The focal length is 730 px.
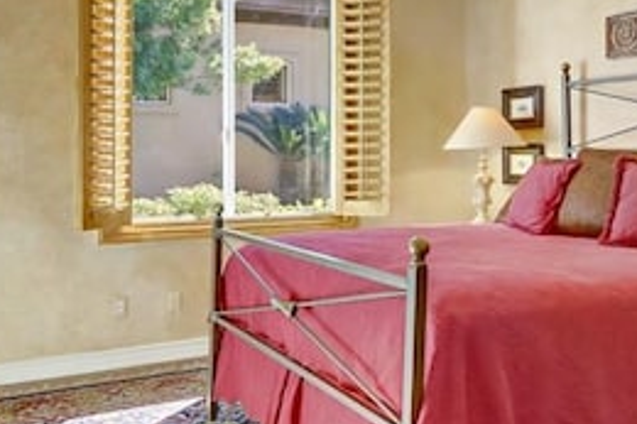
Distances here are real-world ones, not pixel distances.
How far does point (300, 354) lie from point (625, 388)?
1054 mm

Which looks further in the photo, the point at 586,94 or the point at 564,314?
the point at 586,94

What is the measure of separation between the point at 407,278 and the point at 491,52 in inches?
127

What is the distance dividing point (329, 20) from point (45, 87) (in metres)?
1.83

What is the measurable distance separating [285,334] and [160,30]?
7.33ft

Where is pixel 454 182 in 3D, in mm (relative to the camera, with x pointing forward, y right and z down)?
(4977, 928, -216)

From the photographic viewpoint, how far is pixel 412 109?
478 cm

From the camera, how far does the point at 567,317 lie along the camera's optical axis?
2.04 metres

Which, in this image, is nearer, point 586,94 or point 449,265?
point 449,265

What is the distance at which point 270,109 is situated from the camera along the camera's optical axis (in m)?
4.51

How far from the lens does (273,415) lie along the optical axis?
2.73 metres

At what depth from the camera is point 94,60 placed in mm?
3798

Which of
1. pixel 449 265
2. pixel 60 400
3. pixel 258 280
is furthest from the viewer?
pixel 60 400

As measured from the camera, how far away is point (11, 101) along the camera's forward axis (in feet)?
12.1

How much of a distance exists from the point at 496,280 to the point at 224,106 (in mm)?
2625

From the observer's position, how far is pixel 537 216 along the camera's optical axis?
341cm

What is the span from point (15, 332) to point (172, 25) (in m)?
1.88

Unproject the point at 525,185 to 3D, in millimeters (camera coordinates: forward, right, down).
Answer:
(3597, 1021, -144)

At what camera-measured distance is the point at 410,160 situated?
481cm

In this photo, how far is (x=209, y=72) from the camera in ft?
14.1

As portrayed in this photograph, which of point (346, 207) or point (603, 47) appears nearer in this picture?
point (603, 47)

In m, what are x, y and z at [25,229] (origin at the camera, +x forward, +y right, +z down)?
(3.78, -1.51, 0.08)

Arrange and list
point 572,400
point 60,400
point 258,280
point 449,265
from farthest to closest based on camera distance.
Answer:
point 60,400 → point 258,280 → point 449,265 → point 572,400
